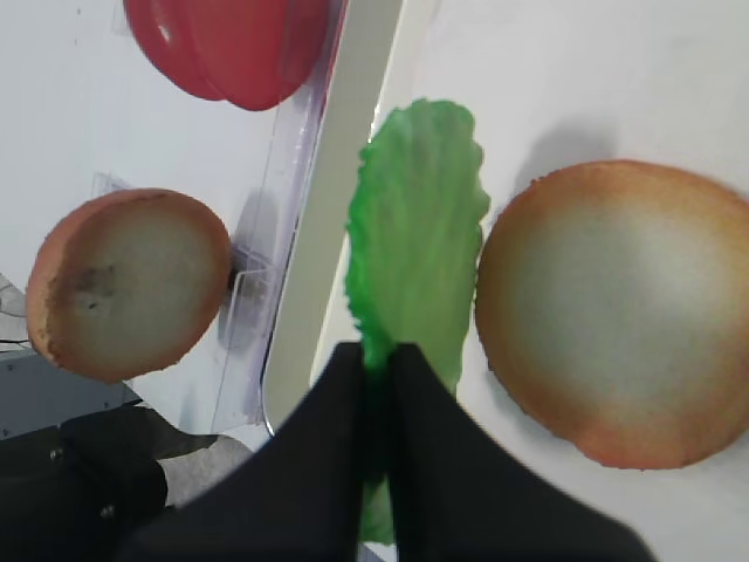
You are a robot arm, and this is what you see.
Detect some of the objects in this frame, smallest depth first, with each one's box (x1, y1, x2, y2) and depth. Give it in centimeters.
1. brown bread bun: [475, 160, 749, 468], 18.0 cm
2. red plastic object: [125, 0, 330, 111], 22.6 cm
3. brown bread bun: [27, 189, 231, 383], 25.2 cm
4. clear plastic container: [91, 0, 345, 433], 29.9 cm
5. white tray: [0, 0, 344, 433], 39.0 cm

